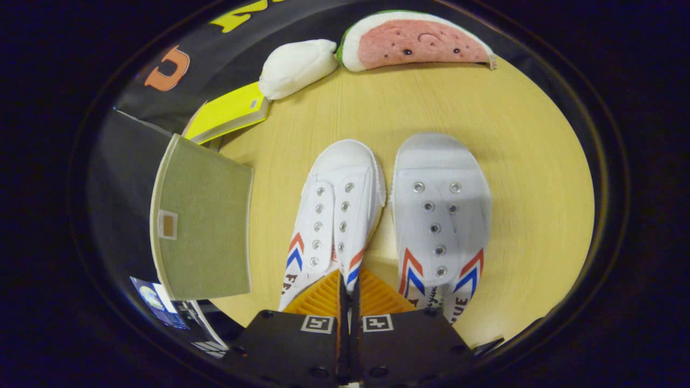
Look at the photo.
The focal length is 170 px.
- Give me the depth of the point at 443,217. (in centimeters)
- The camera is 11.7 centimeters from the point at 443,217.
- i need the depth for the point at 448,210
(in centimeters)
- About 11.7 centimeters from the camera.
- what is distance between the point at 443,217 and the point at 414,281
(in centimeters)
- Best guess: 5.9 centimeters.
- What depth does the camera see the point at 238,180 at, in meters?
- Roughly 0.241 meters from the viewpoint.
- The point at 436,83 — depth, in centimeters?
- It's roughly 18.6 centimeters from the lens.
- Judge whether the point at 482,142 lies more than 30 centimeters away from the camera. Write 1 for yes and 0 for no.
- 0
